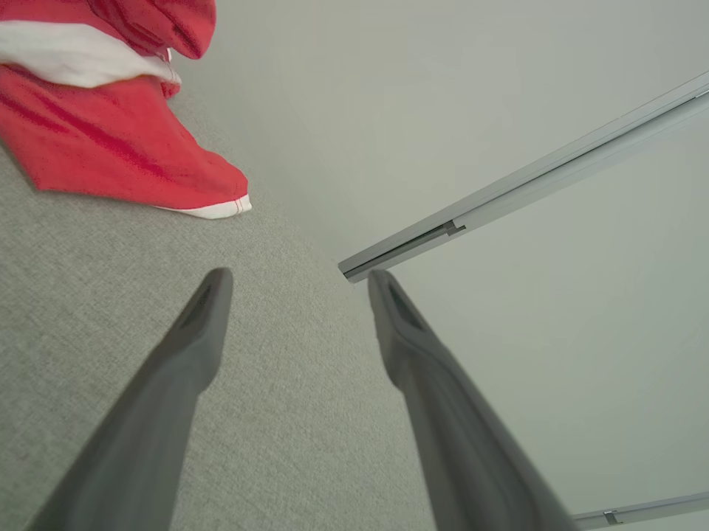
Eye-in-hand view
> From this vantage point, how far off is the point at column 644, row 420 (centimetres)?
That's 94.8cm.
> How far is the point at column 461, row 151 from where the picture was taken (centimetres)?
Around 65.7cm.
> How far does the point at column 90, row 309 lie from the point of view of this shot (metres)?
I'd say 0.158m.
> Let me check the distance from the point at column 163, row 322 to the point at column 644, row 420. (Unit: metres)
Roughly 1.164m in a straight line.
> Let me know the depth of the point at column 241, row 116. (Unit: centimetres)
Roughly 64.2cm from the viewpoint.
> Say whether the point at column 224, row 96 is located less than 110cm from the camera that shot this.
Yes.
